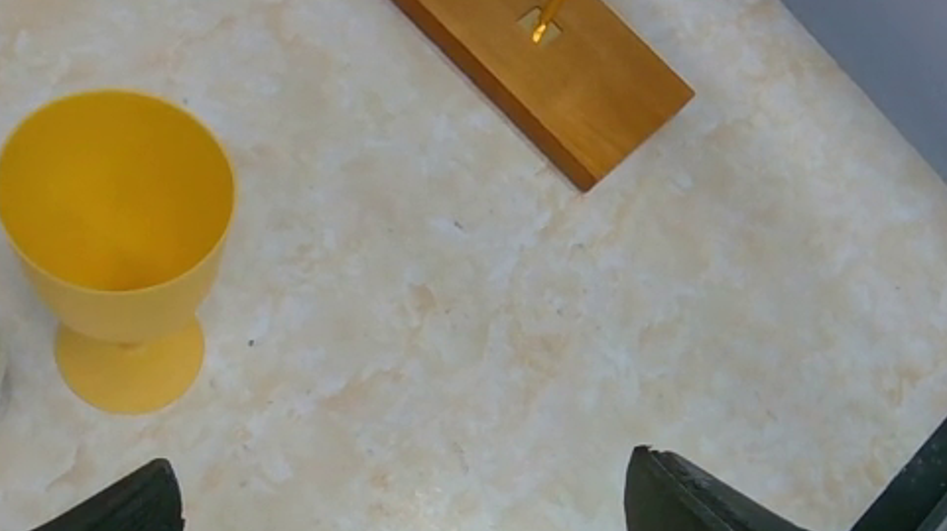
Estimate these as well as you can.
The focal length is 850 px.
(1) Would you disagree or agree with calling it a mistake to say the yellow cup is right of the gripper from the camera's view?
Solution: agree
(2) Sliding the camera sideways to centre the yellow cup, which way should it move, left or right?
Solution: left
